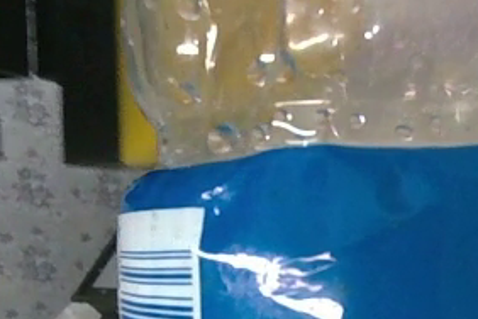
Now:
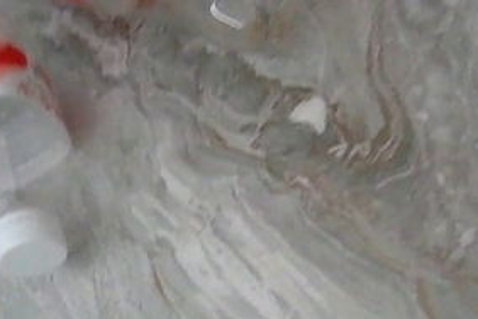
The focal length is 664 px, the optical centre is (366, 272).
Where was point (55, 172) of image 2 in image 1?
out of view
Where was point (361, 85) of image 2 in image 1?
out of view
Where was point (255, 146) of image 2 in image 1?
out of view
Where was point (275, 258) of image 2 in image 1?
out of view
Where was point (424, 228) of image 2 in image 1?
out of view
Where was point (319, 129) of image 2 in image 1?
out of view
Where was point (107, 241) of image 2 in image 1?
out of view
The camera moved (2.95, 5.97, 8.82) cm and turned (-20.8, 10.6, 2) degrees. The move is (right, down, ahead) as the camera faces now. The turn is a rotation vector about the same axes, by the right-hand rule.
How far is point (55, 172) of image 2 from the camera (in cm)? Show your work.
Match in image 1: out of view, so can't triangulate
Depth by eye ≈ 36.6 cm
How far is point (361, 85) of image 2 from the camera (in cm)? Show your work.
Match in image 1: out of view, so can't triangulate
Depth by eye ≈ 32.7 cm
